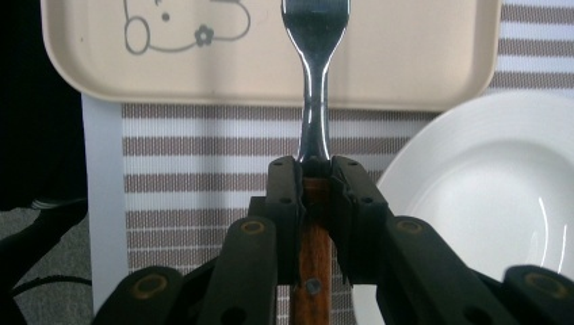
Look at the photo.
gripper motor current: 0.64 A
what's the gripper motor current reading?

0.64 A

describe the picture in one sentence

A black gripper holds a metal utensil with a wooden handle above a striped mat, with a beige tray with a cartoon drawing at the top and a round white dish on the right.

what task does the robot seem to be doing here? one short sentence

It seems to be moving a wooden-handled metal utensil at a table setting.

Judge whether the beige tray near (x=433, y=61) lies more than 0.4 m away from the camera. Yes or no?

no

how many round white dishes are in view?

just one

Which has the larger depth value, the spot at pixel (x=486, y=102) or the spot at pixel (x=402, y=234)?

The spot at pixel (x=486, y=102) is the more distant one.

